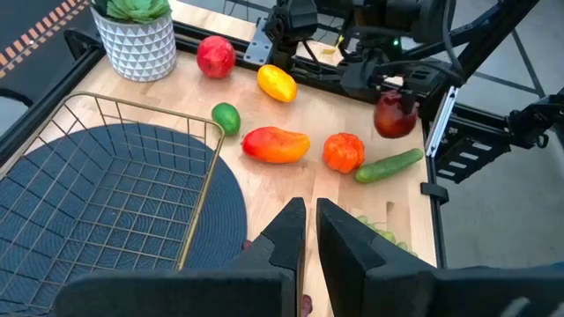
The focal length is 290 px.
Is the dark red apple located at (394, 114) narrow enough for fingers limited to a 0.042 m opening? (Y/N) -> N.
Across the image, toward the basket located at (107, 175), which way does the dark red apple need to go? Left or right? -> Left.
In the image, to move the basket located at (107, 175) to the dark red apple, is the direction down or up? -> Up.
